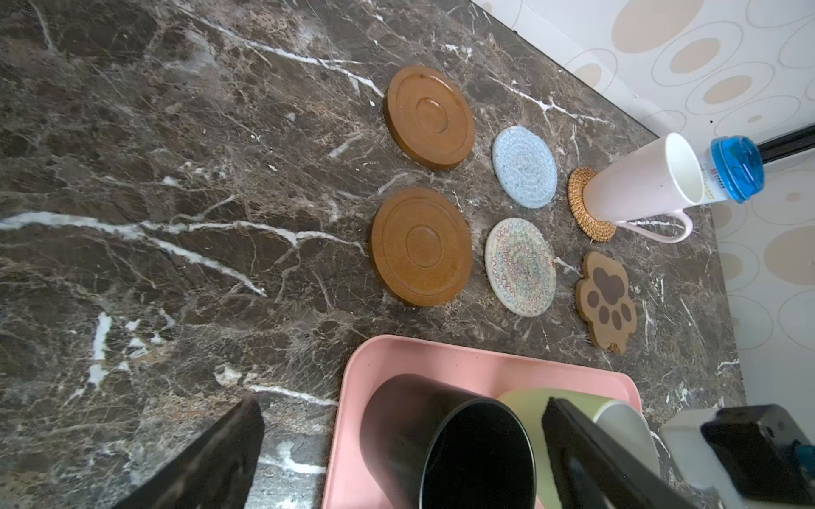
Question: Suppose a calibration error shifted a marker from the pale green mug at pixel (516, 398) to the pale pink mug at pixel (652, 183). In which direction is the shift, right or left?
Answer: Right

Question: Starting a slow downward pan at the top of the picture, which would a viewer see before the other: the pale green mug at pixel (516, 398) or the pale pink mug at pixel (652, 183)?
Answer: The pale pink mug

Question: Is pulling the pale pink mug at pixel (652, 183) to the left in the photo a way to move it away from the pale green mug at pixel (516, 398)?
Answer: No

